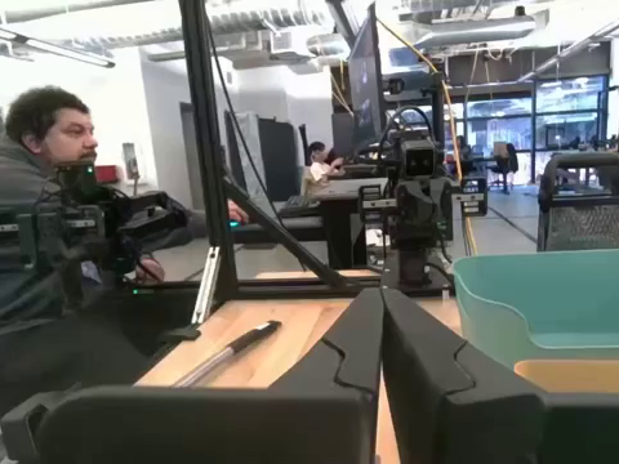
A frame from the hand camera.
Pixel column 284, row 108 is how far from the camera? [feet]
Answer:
17.5ft
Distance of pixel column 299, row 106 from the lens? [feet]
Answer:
17.5ft
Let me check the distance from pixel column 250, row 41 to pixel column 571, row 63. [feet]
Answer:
12.7ft
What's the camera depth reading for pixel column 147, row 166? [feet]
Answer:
16.3ft
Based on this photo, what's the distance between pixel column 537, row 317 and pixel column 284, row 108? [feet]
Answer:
16.8ft
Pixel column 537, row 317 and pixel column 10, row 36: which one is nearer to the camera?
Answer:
pixel column 537, row 317
